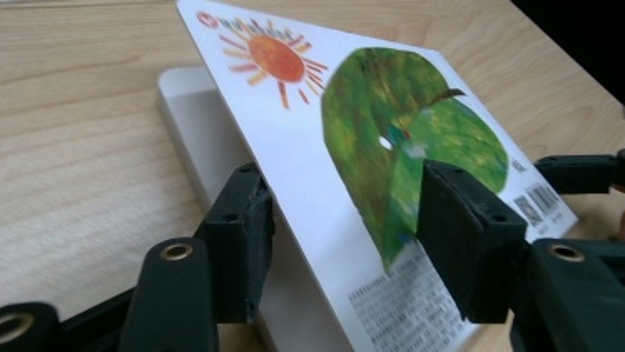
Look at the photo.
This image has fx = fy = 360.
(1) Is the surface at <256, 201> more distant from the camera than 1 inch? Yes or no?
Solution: Yes
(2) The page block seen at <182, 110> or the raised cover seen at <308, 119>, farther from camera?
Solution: The page block
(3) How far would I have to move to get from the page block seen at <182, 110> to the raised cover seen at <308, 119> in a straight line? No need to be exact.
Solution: 2 inches
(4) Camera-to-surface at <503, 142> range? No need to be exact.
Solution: 8 inches
